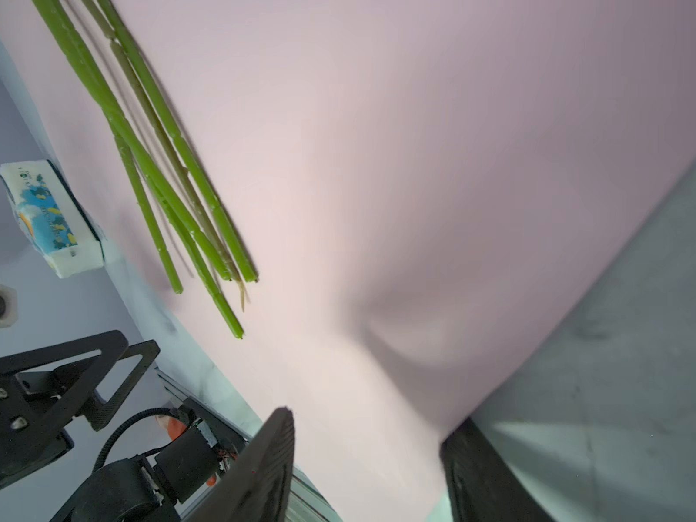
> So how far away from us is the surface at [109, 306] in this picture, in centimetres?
around 58.3 centimetres
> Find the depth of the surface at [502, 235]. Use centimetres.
around 6.1 centimetres
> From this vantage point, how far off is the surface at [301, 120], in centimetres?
around 8.1 centimetres
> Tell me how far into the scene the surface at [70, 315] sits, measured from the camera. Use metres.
around 0.550 metres
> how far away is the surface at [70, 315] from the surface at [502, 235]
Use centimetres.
around 72.1 centimetres
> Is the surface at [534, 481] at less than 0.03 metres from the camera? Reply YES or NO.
NO
